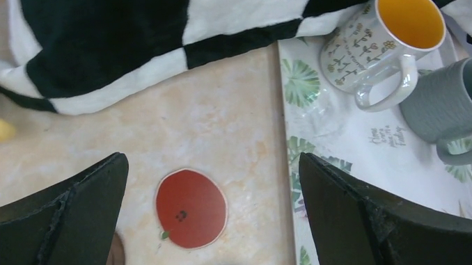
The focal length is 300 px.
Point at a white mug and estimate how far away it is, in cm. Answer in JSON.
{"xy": [361, 45], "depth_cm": 34.3}
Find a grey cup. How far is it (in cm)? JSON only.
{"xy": [451, 108], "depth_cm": 36.6}
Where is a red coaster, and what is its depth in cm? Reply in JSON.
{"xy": [191, 205], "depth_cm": 33.8}
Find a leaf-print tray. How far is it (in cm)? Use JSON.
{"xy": [365, 141], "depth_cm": 40.4}
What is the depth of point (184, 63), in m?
0.33
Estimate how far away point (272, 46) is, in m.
0.43
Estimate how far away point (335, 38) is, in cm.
39.2
